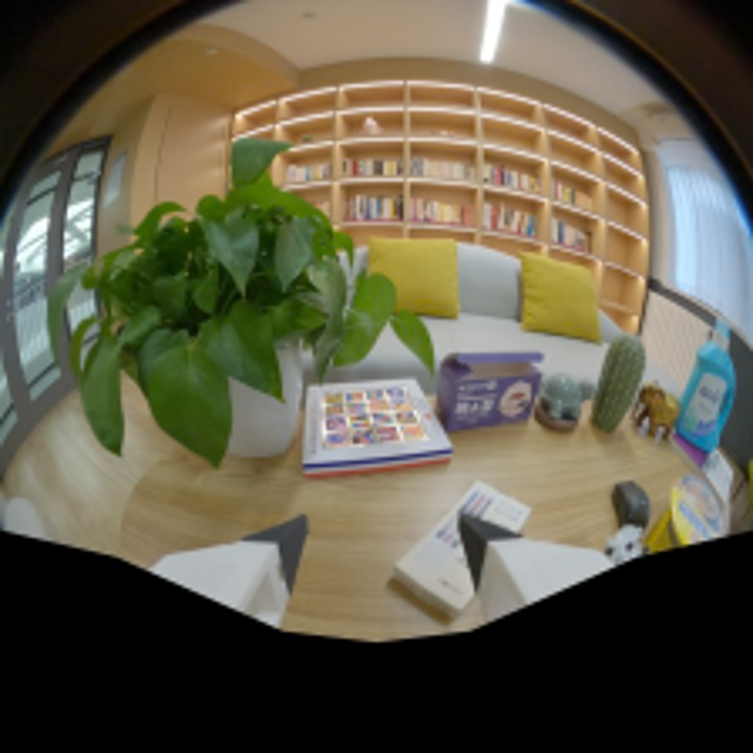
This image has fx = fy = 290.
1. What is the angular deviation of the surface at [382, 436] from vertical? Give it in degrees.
86
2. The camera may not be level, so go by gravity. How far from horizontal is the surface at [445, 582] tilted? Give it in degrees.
1
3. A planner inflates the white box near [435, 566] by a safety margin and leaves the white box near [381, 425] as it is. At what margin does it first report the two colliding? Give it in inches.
2.7
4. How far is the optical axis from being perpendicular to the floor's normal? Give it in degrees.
27
